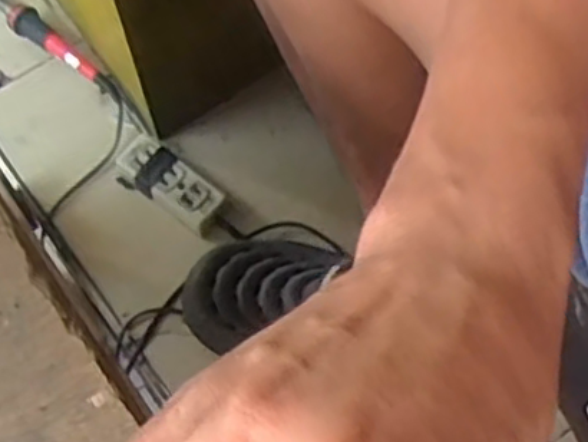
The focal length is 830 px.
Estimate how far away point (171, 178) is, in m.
0.777
